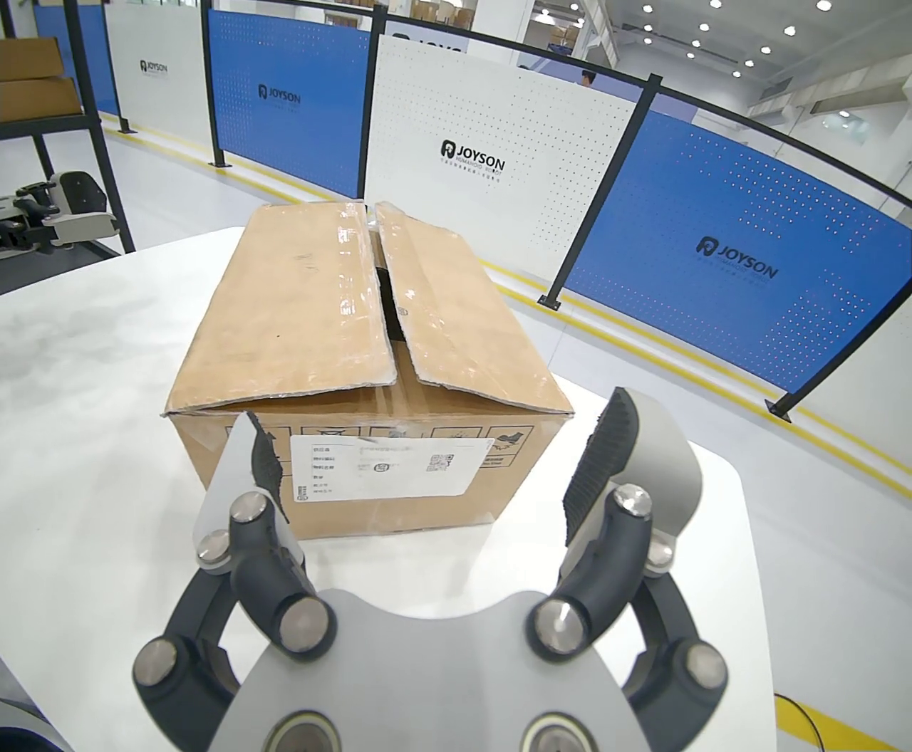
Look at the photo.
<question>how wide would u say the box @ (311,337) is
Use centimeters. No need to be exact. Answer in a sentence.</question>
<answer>The box @ (311,337) is approximately 27 cm in width.</answer>
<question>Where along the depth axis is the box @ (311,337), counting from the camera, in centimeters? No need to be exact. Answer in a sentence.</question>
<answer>The depth of the box @ (311,337) is 23 cm.</answer>
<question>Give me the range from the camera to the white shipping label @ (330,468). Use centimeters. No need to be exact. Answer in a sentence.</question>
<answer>From where the picture was taken, the white shipping label @ (330,468) is about 24 cm away.</answer>
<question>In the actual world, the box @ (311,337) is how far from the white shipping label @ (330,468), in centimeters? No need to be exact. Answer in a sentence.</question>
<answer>As the crow flies, the box @ (311,337) to the white shipping label @ (330,468) is 9 cm.</answer>
